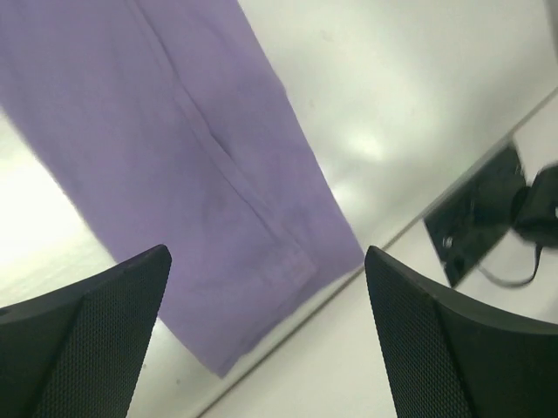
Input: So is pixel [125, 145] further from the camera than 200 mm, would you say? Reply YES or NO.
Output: YES
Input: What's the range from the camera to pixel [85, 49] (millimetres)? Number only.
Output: 264
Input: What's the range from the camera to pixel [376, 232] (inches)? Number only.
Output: 16
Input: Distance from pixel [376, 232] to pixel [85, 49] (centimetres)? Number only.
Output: 34
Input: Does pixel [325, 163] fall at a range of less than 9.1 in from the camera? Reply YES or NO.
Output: NO
